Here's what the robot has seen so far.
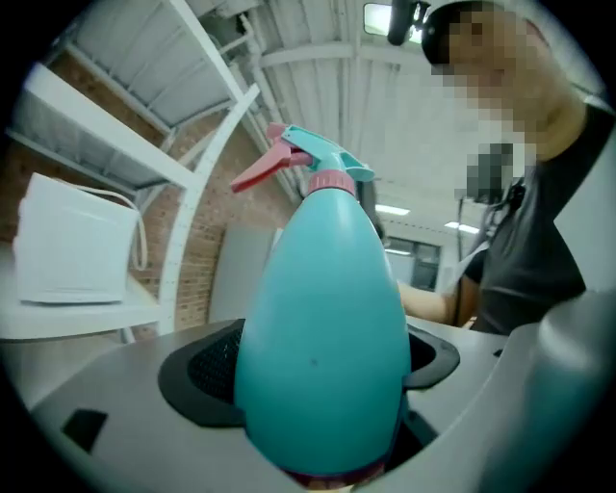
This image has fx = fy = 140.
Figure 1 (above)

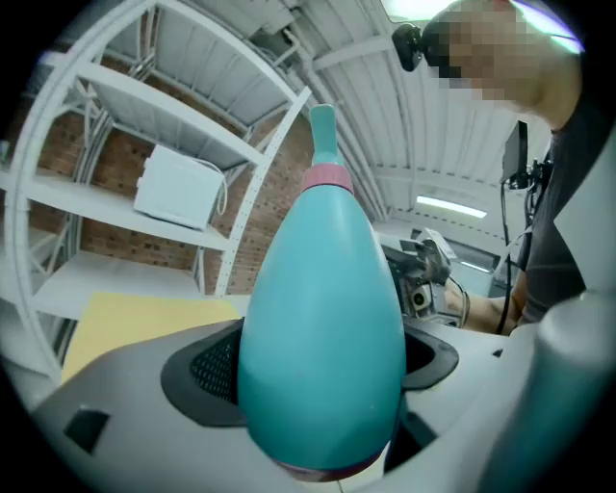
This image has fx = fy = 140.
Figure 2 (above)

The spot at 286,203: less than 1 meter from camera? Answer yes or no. no
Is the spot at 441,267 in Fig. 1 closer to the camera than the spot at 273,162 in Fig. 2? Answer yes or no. no
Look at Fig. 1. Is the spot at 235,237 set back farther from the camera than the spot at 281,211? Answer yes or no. no
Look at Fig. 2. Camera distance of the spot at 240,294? 1.49 meters
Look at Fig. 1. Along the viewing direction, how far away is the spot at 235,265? 1.25 meters
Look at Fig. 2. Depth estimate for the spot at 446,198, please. 2.23 meters
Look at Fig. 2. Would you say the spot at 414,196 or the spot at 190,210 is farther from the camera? the spot at 414,196
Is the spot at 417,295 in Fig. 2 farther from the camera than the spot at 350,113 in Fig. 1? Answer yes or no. no
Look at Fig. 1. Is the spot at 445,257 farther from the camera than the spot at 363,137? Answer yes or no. yes
